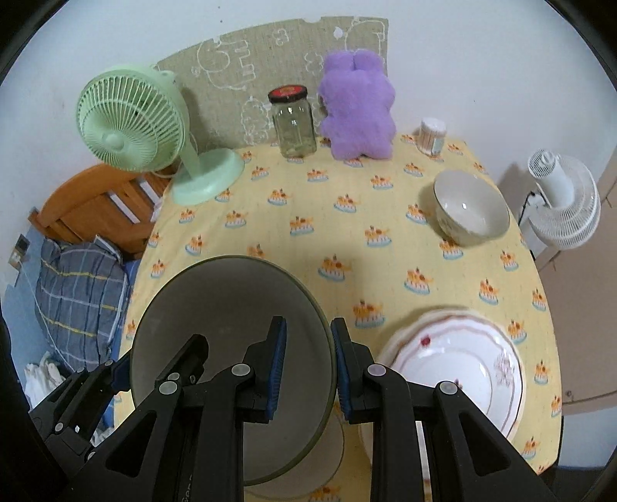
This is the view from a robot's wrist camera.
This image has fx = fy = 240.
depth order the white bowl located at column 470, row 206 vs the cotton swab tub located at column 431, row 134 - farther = the cotton swab tub
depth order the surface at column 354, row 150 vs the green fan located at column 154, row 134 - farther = the surface at column 354, row 150
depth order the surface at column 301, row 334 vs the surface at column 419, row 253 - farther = the surface at column 419, row 253
